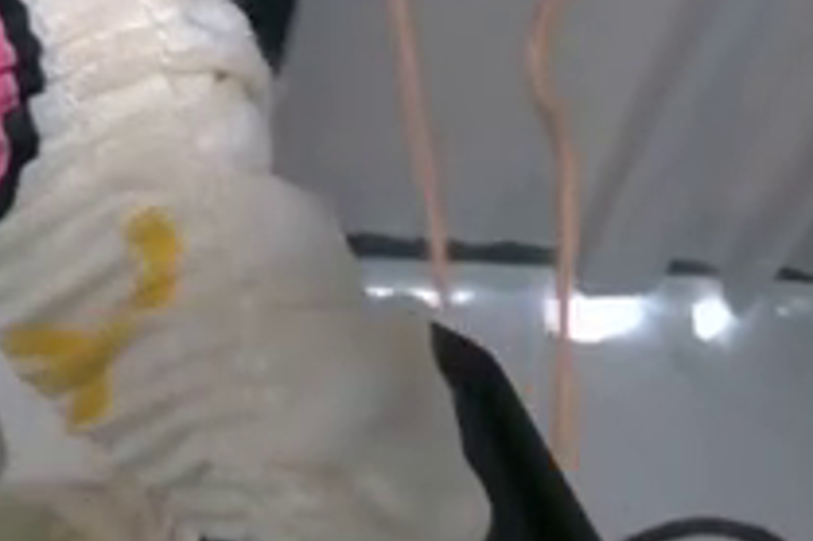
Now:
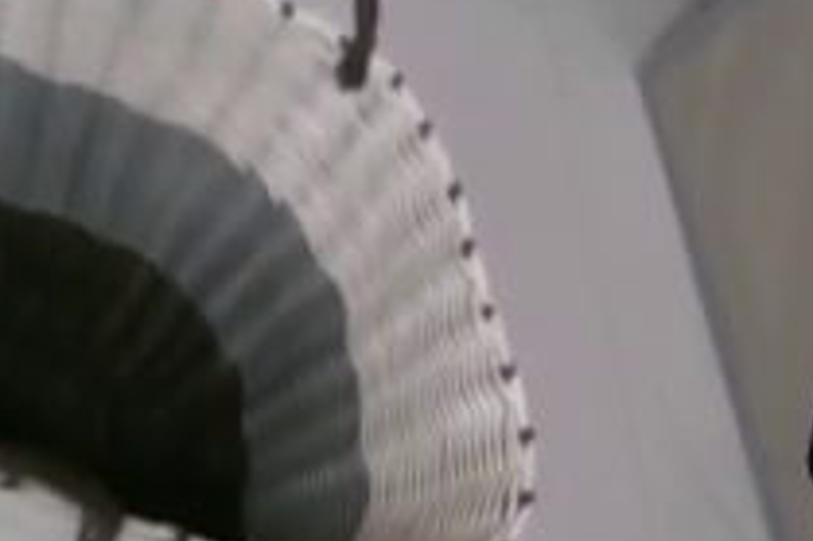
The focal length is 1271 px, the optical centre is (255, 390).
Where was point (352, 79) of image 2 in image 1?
out of view
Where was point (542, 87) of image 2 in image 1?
out of view
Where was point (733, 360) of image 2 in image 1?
out of view
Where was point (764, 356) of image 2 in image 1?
out of view
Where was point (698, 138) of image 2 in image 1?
out of view
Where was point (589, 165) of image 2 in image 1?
out of view
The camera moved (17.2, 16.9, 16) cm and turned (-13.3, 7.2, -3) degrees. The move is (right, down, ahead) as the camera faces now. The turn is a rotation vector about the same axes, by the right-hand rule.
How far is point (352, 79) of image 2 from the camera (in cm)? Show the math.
Match in image 1: out of view, so can't triangulate
Depth ≈ 67.6 cm
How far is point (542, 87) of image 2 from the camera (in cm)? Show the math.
Match in image 1: out of view, so can't triangulate
Depth ≈ 132.7 cm
